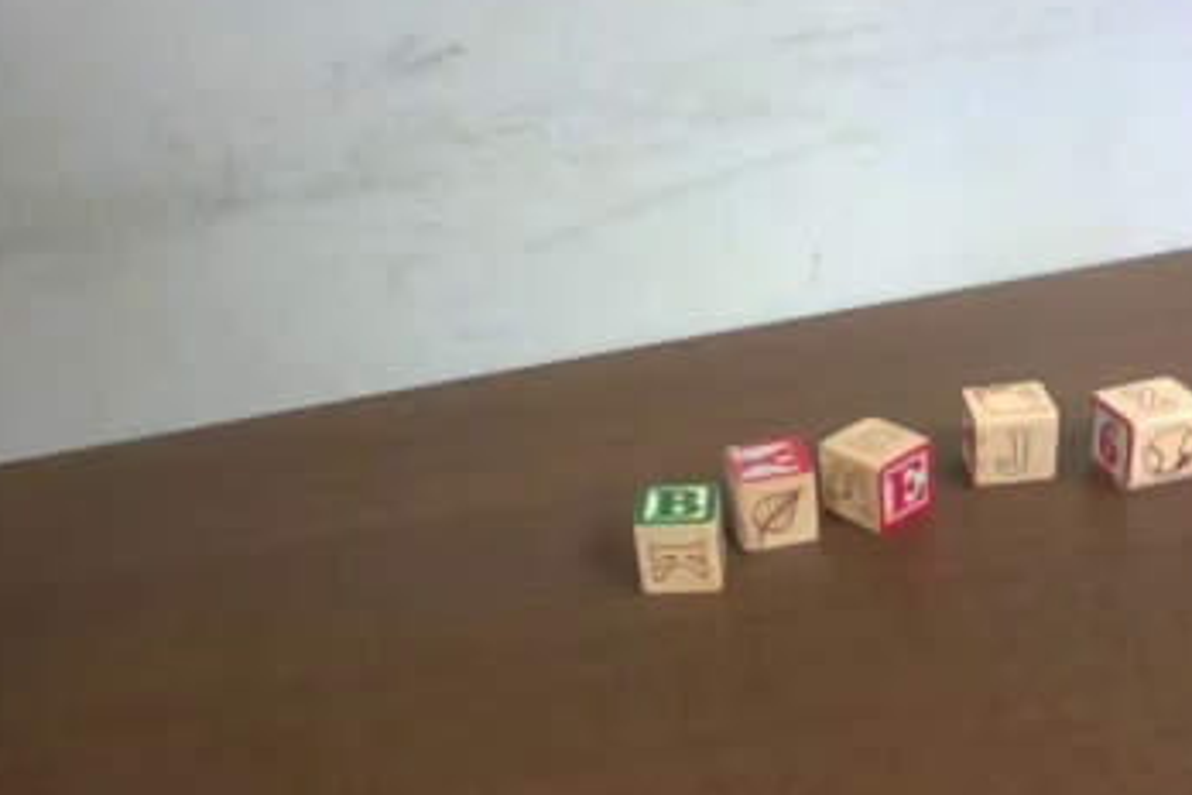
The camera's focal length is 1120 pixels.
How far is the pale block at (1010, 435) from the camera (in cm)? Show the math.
Physical size ≈ 3.8 cm
Edge pixels: (1010, 385), (1010, 481)
Size in the image = 481 - 385 = 96 px
Depth = focal length · physical size / size in the image = 1120 · 3.8 / 96 = 44.3 cm
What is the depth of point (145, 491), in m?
0.587
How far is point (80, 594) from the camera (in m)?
0.504
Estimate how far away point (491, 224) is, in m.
0.589
